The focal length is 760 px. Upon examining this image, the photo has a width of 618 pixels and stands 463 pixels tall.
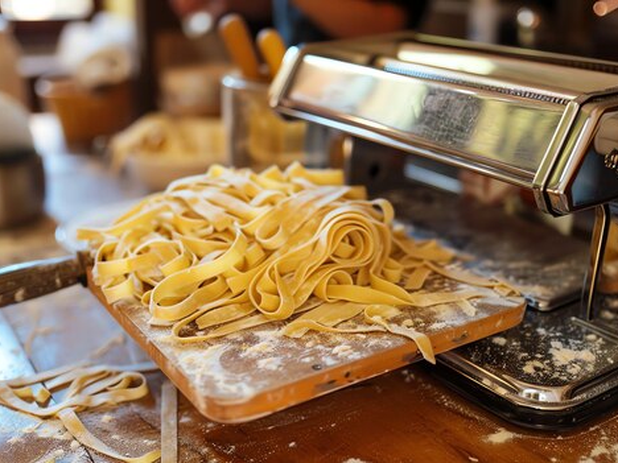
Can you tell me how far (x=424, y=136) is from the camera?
33.8 inches

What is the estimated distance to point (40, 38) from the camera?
9.16 ft

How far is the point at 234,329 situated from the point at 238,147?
2.32 ft

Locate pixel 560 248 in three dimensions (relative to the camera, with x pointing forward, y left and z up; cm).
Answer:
(104, -34, -2)

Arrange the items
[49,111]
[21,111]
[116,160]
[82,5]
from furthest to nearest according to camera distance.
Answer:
[82,5]
[49,111]
[116,160]
[21,111]

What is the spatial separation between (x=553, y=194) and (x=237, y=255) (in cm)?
33

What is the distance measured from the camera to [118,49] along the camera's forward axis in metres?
1.93

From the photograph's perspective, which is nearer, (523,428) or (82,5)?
(523,428)

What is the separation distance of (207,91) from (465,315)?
1258mm

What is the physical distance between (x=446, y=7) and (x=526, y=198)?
149 centimetres

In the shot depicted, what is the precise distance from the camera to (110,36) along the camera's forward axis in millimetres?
1977

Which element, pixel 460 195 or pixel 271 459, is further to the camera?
pixel 460 195

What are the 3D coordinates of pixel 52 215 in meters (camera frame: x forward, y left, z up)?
(1.42, 0.48, 0.03)

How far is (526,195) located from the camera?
120cm

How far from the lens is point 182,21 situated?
222 centimetres

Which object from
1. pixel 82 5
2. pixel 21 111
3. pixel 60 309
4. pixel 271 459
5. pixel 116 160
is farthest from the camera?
pixel 82 5

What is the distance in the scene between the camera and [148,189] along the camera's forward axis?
1.54m

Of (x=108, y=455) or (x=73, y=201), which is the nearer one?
(x=108, y=455)

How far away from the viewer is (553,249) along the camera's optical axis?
104 cm

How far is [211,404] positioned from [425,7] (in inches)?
45.1

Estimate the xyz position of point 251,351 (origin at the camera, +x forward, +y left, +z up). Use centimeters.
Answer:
(72, 5, -11)

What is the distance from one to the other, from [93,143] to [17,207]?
0.60 meters

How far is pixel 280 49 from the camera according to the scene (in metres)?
1.32
